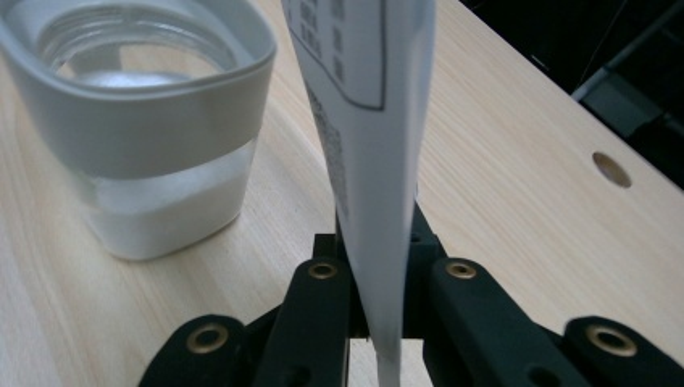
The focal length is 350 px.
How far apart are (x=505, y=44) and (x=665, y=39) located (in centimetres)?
118.9

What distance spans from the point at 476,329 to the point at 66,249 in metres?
0.17

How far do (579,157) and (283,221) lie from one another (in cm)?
33.5

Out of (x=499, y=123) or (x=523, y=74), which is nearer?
(x=499, y=123)

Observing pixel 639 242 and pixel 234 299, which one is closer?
pixel 234 299

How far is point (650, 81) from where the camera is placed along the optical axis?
4.123 ft

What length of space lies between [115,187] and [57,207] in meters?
0.07

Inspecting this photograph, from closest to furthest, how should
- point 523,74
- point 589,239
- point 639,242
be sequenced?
point 589,239 → point 639,242 → point 523,74

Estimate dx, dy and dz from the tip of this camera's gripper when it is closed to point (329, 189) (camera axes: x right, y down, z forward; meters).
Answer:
(-0.016, -0.011, 0.113)

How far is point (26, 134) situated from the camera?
17.7 centimetres

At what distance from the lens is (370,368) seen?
0.17 meters

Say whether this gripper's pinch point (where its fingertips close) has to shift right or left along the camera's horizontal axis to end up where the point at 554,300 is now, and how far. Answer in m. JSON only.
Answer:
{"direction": "right", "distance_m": 0.138}

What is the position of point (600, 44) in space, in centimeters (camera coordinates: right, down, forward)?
(106.6, -61.5, 142.1)

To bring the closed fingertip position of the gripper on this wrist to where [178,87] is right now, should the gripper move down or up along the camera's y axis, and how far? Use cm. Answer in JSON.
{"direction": "up", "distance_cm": 3.7}

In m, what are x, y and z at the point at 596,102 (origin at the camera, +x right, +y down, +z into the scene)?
(1.021, -0.368, 1.387)

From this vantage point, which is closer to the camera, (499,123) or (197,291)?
(197,291)

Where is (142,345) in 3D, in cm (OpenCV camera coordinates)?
(-8.3, 6.3, 14.5)

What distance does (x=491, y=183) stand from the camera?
289mm

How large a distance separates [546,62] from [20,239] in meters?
1.93

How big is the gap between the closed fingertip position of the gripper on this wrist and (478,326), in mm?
58

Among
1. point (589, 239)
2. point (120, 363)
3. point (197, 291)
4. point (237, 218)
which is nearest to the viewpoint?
point (120, 363)

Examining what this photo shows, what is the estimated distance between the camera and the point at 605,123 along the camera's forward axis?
4.561 ft

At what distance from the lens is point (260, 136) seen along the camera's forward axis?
231mm

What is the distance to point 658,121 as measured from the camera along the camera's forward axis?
91.7cm

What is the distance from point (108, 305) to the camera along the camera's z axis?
0.488ft

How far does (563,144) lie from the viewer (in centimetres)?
37.0
